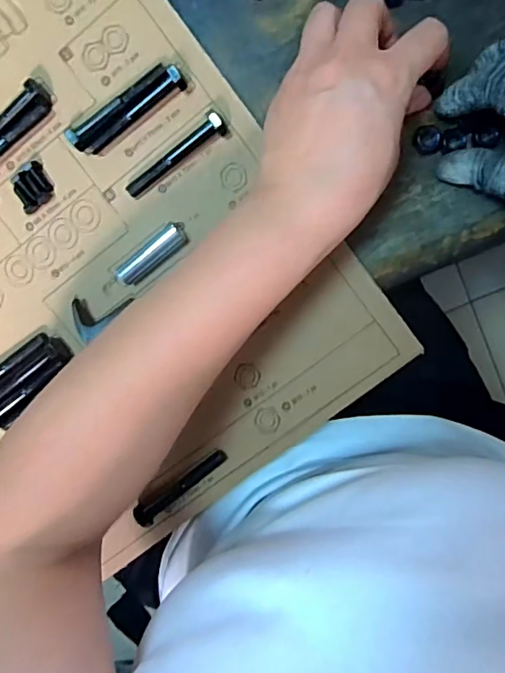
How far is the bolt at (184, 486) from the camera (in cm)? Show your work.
Opposite edges: (136, 522), (221, 450)
Actual size ≈ 7.9 cm
Size in the image = √((221 − 136)² + (522 − 450)²) = 111 px
Focal length ≈ 540 px
Distance = focal length × actual size / size in the image = 540 × 7.9 / 111 = 38.4 cm
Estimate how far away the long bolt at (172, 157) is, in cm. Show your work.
Opposite edges: (133, 198), (223, 118)
Actual size ≈ 7.8 cm
Size in the image = √((223 − 133)² + (198 − 118)²) = 120 px
Distance = focal length × actual size / size in the image = 540 × 7.8 / 120 = 35.1 cm
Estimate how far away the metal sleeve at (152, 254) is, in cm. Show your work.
Opposite edges: (120, 282), (184, 228)
Actual size ≈ 5.6 cm
Size in the image = √((184 − 120)² + (282 − 228)²) = 84 px
Distance = focal length × actual size / size in the image = 540 × 5.6 / 84 = 36.0 cm
